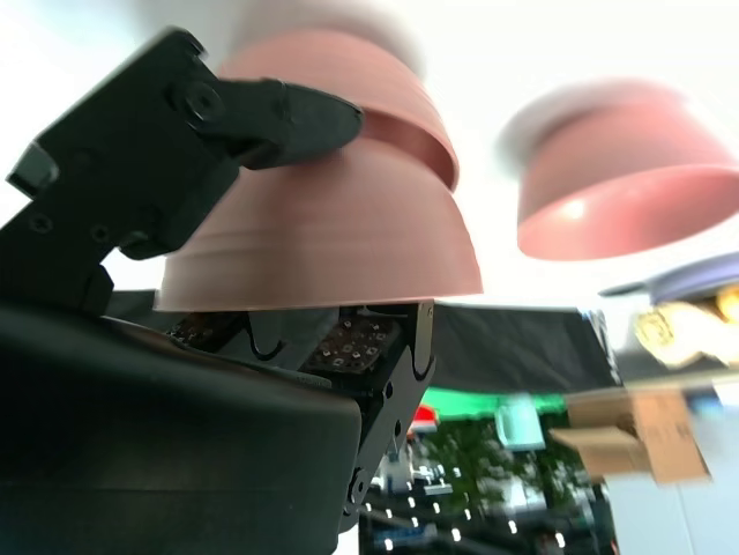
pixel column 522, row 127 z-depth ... 265 millimeters
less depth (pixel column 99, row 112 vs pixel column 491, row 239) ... pixel column 99, row 112
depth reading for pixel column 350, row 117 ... 115 millimeters
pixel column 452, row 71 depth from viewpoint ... 217 millimeters
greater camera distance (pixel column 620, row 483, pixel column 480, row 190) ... pixel column 620, row 483
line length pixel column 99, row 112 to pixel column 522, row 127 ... 246 millimeters
